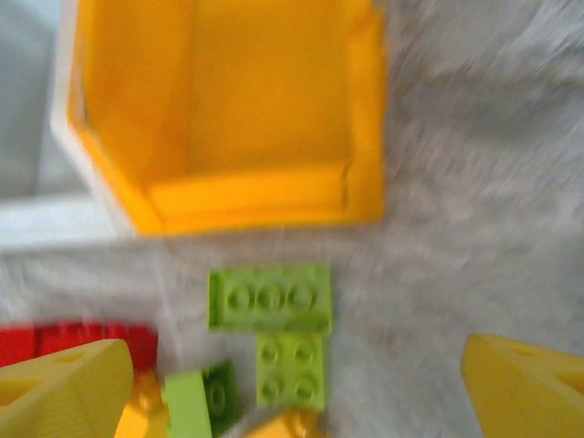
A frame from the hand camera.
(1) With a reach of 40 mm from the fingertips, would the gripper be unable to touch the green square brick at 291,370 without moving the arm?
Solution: yes
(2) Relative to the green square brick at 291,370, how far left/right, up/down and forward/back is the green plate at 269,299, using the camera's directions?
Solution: left by 11 mm, up by 27 mm and forward by 20 mm
